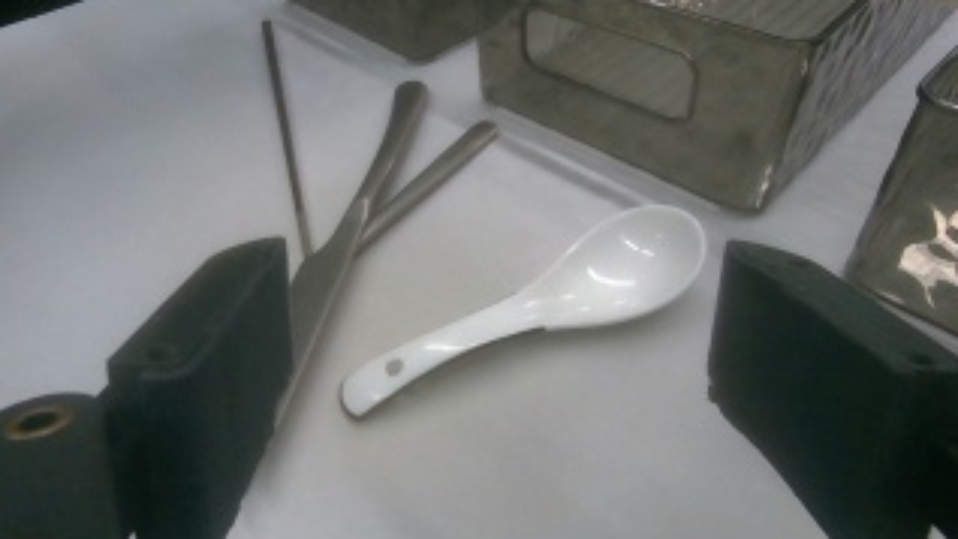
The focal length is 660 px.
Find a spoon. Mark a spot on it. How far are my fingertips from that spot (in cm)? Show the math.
Where the fingertips would meet: pixel (493, 273), depth ~ 11.2 cm
Spoon: pixel (628, 269), depth ~ 23.9 cm
Forward = object depth - fingertip depth = 23.9 - 11.2 = 12.7 cm
Right of the fingertips ~ 5.9 cm
Down from the fingertips ~ 0.6 cm
Total distance = sqrt(forward**2 + right**2 + down**2) = sqrt(12.7**2 + 5.9**2 + 0.6**2) = 14.0 cm
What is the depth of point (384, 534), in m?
0.184
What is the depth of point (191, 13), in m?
0.452
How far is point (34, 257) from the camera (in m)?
0.284
